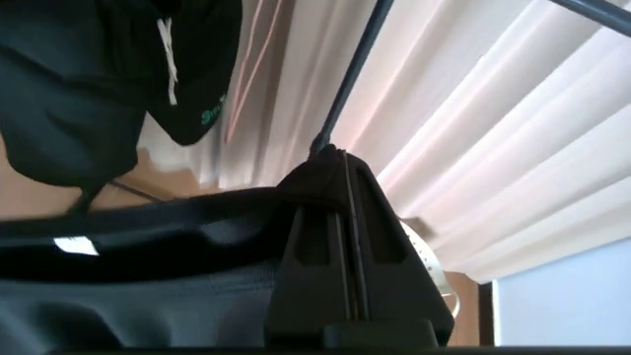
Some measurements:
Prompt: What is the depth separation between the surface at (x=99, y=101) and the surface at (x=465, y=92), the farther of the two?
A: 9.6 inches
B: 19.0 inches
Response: A

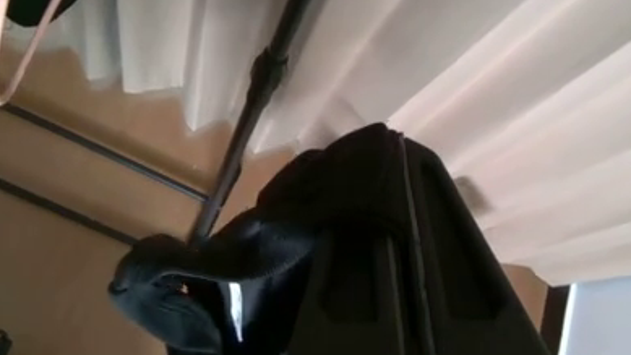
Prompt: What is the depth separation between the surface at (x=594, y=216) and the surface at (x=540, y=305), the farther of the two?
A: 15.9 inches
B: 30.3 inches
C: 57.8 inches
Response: A

